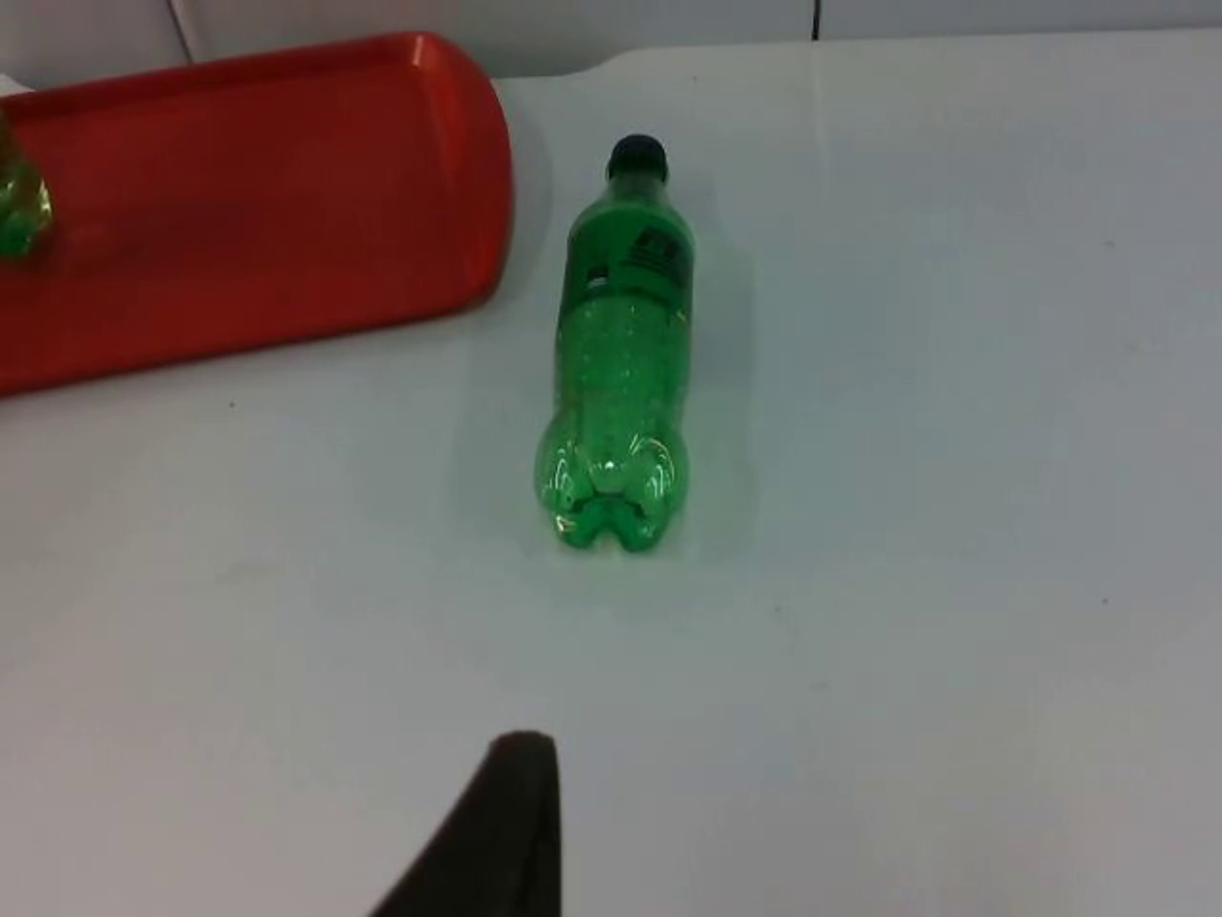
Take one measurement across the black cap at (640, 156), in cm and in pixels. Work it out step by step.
Real size ≈ 2.7 cm
Opposite edges: (612, 154), (666, 158)
Size in the image = √((666 − 612)² + (158 − 154)²) = 54 px
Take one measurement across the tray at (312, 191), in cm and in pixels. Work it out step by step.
Real size ≈ 25.3 cm
Opposite edges: (52, 237), (509, 155)
Size in the image = √((509 − 52)² + (237 − 155)²) = 464 px
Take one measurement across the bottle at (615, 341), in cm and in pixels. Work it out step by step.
Real size ≈ 5.8 cm
Opposite edges: (556, 340), (689, 344)
Size in the image = √((689 − 556)² + (344 − 340)²) = 133 px
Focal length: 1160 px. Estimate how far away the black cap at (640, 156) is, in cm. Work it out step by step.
Distance from the camera = focal length × real size ÷ size in the image = 1160 × 2.7 ÷ 54 = 58.0 cm
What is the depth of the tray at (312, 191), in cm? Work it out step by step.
Distance from the camera = focal length × real size ÷ size in the image = 1160 × 25.3 ÷ 464 = 63.2 cm
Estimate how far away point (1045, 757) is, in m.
0.42
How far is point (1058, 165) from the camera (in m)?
0.64
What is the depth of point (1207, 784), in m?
0.41
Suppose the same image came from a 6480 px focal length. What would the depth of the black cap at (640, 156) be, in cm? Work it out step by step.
Distance from the camera = focal length × real size ÷ size in the image = 6480 × 2.7 ÷ 54 = 324.0 cm
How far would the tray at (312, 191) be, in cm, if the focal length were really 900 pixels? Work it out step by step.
Distance from the camera = focal length × real size ÷ size in the image = 900 × 25.3 ÷ 464 = 49.1 cm
